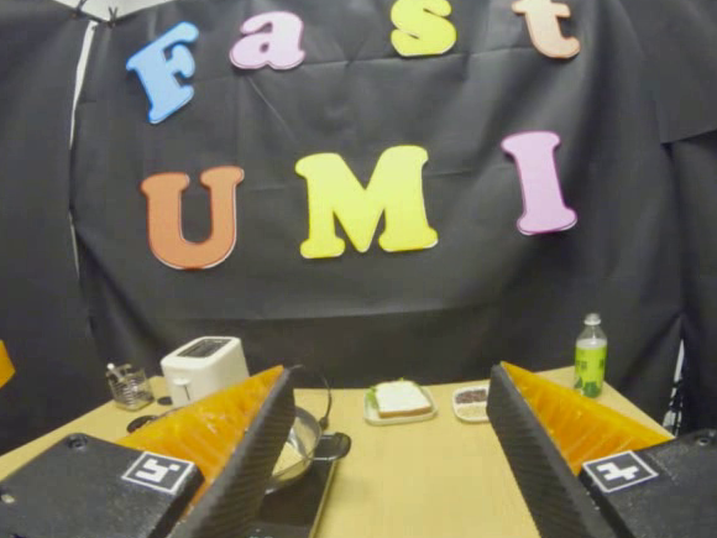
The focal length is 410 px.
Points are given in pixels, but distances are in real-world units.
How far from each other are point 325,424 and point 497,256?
622 millimetres

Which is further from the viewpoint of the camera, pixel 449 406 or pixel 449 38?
pixel 449 38

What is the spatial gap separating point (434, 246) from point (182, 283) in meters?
0.70

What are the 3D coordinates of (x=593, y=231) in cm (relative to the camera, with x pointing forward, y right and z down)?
(94.1, 63.9, -9.7)

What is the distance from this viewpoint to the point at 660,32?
0.69 m

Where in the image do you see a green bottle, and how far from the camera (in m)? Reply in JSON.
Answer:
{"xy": [590, 356], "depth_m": 0.636}

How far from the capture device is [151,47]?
92.1 centimetres

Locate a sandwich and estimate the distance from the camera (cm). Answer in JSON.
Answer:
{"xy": [401, 400], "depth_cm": 76.9}

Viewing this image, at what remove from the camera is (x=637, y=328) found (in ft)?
3.01

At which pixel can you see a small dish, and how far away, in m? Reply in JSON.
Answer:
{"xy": [474, 400], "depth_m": 0.766}

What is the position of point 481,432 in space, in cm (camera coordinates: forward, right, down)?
(65.1, 21.6, 34.8)

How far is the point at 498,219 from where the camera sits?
979 mm

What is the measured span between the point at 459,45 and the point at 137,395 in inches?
53.53

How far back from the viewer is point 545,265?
0.97 metres

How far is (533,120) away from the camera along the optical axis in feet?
3.15

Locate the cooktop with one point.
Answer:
[291,518]

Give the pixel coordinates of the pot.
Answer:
[302, 452]

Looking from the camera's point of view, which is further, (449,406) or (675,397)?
(675,397)

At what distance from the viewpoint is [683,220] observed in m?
0.83

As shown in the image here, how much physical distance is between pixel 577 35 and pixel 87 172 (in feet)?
5.19

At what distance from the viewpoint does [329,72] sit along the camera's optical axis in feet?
3.38
